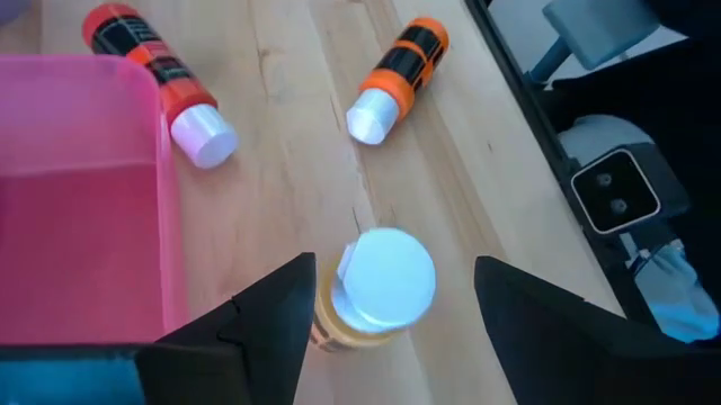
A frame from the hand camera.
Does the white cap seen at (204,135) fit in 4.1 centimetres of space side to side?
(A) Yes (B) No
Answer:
(A) Yes
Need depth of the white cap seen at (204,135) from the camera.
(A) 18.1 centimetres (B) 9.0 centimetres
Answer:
(A) 18.1 centimetres
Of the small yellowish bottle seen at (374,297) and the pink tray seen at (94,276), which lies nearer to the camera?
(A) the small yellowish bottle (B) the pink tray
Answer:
(A) the small yellowish bottle
